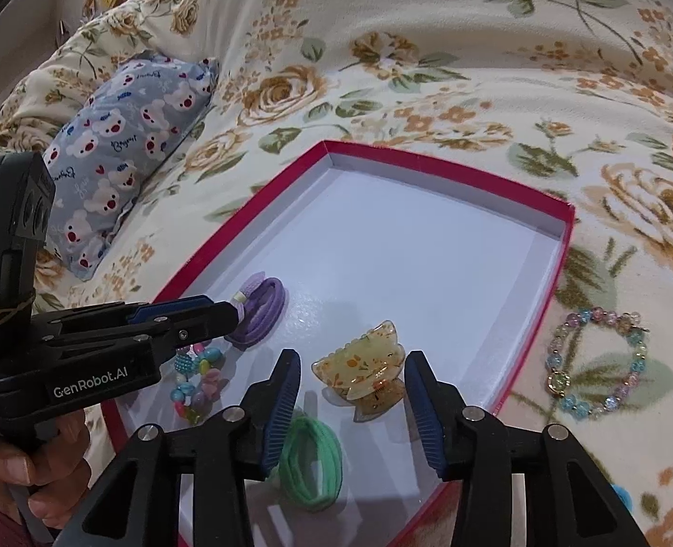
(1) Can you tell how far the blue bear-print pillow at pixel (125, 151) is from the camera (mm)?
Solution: 445mm from the camera.
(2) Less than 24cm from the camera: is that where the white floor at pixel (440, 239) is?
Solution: yes
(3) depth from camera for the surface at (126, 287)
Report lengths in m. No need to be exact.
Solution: That's 0.32m.
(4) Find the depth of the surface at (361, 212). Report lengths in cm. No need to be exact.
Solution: 22cm, roughly.
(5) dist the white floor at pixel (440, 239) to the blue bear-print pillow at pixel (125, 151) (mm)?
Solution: Roughly 594mm.
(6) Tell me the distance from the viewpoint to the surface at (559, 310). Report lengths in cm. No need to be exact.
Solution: Approximately 13cm.
